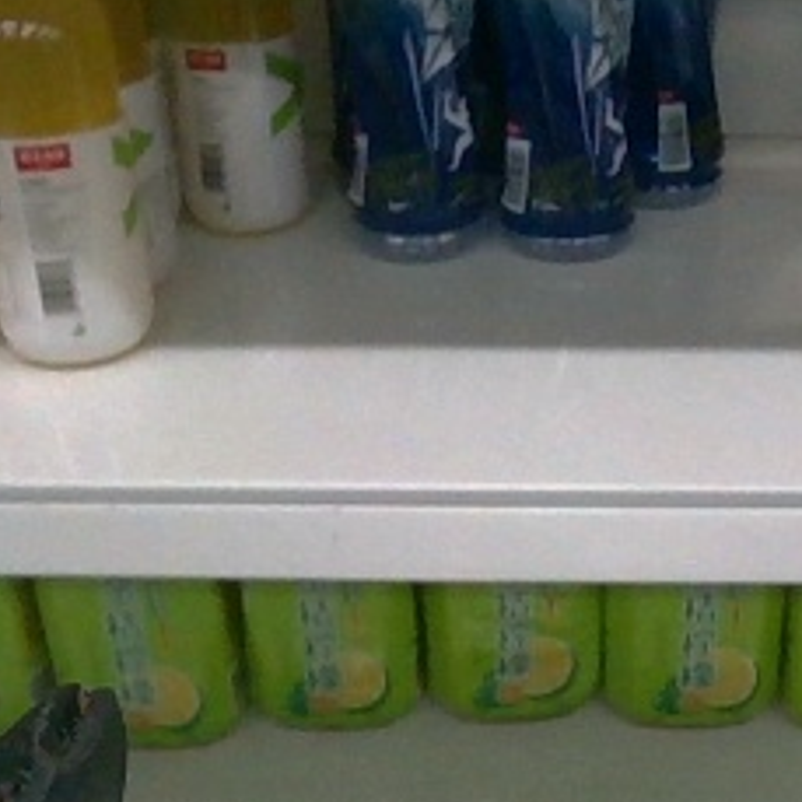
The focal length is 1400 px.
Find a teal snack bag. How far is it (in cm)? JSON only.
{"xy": [159, 642], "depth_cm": 72.2}
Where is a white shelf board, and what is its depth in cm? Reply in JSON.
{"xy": [579, 404], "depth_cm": 57.8}
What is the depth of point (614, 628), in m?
0.750
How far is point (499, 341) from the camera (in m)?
0.624
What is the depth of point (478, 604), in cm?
73.0
